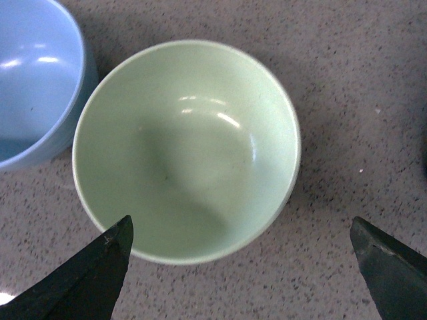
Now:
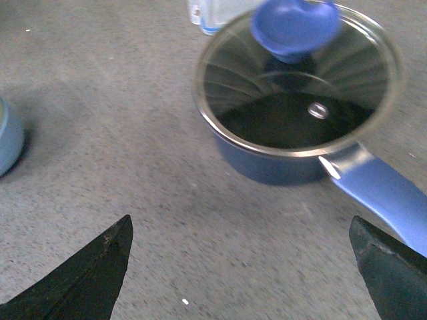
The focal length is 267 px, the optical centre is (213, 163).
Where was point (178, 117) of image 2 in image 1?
[358, 108]
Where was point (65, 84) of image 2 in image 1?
out of view
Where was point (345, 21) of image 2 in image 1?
out of view
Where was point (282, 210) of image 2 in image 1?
out of view
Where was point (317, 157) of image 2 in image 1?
out of view
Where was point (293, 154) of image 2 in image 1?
out of view
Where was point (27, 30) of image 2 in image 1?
out of view
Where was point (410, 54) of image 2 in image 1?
out of view
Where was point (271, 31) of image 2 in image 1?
out of view
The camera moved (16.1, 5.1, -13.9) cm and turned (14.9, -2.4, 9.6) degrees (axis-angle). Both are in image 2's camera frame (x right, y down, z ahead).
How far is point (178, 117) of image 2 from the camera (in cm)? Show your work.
In image 1: (358, 108)
Lens distortion: small
With the camera's turn undone = (358, 108) rotated by (-14.9, 2.4, -9.6) degrees = (363, 153)
Shift in x = 363 - 178 = 185 px
Pixels from centre = 363 - 213 = 150 px
Depth = (focal length · move right - pixels from centre · move ahead) / shift = (267 · 16.1 - 150 · (-13.9)) / 185 = (4298.7 - (-2085)) / 185 = 6383.7 / 185 = 34.5 cm
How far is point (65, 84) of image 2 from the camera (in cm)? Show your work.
In image 1: out of view, so can't triangulate
Estimated depth ≈ 41.5 cm
